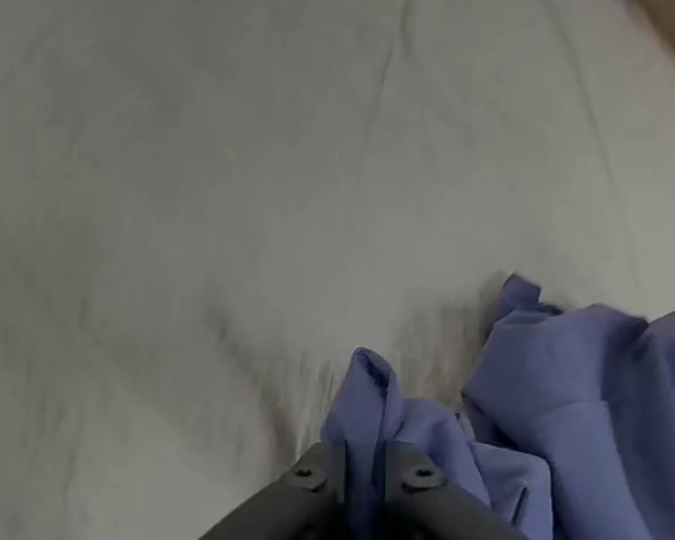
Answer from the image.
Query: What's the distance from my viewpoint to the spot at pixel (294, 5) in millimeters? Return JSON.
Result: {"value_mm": 411}
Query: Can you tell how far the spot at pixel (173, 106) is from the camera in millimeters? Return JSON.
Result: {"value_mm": 307}
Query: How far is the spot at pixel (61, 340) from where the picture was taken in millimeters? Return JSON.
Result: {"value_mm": 210}
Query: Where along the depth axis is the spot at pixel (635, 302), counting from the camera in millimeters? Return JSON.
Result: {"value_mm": 302}
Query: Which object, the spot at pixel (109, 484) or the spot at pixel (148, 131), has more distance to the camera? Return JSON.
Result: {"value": "spot at pixel (148, 131)"}
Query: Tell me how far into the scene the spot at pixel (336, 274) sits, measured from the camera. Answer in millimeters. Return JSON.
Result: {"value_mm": 264}
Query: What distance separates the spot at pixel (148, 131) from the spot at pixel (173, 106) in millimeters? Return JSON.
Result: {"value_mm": 30}
